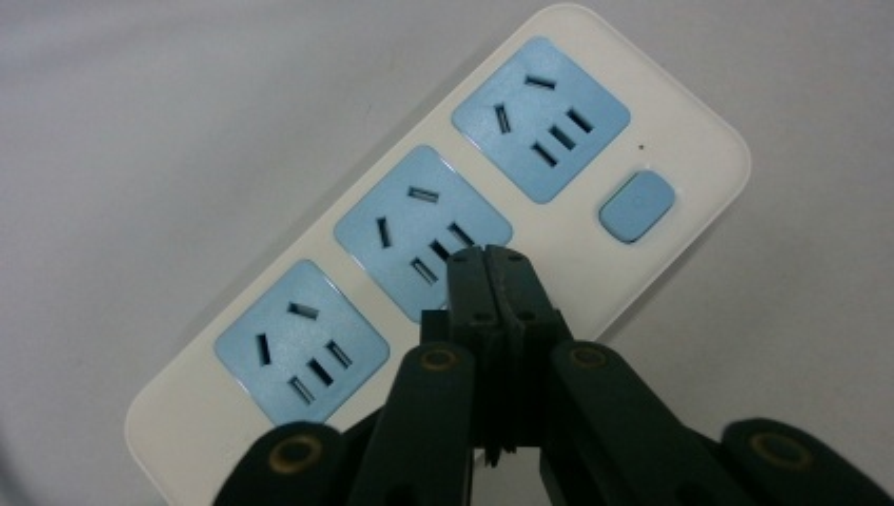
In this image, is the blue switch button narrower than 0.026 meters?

yes

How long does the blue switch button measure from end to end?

0.019 meters

